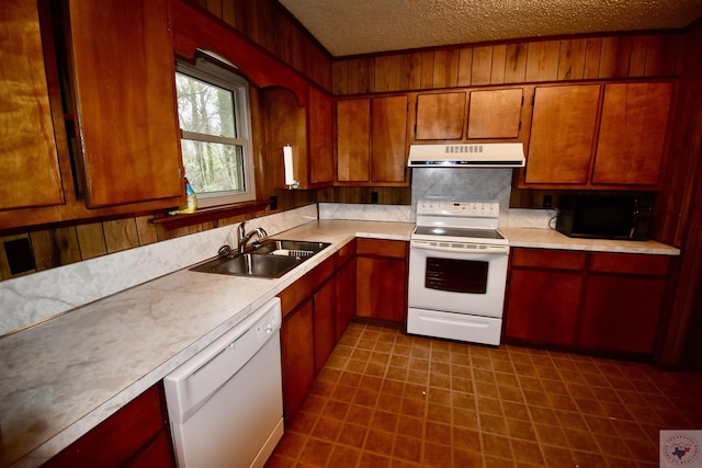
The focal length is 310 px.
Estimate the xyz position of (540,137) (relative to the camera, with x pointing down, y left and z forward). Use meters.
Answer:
(-0.78, -1.52, 2.50)

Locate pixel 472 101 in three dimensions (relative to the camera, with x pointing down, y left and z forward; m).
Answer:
(-1.11, -1.01, 2.60)

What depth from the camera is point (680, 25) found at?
2164 mm

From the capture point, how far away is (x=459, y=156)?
257cm

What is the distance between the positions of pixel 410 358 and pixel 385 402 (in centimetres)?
53

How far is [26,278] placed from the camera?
108 cm

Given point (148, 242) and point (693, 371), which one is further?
point (693, 371)

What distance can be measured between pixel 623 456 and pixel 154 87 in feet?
8.88

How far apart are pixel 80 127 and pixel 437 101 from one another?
2.50 metres

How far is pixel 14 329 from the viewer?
1.04 m

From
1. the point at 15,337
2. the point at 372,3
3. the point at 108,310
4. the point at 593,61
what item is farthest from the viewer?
the point at 593,61

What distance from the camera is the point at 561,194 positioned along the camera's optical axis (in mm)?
2762

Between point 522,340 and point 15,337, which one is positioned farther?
point 522,340

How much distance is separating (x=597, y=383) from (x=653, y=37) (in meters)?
2.50

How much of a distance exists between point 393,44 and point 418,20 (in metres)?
0.42

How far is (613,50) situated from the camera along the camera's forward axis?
231cm

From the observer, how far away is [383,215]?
128 inches

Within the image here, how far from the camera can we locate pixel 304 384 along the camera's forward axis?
188cm

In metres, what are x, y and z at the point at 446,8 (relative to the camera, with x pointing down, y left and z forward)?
(-1.47, -0.62, 2.02)

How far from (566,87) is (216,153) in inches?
105

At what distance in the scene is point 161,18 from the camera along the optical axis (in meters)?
1.13

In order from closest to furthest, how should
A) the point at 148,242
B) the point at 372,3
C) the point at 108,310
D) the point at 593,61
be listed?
the point at 108,310
the point at 148,242
the point at 372,3
the point at 593,61

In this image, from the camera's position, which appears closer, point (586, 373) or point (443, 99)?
point (586, 373)
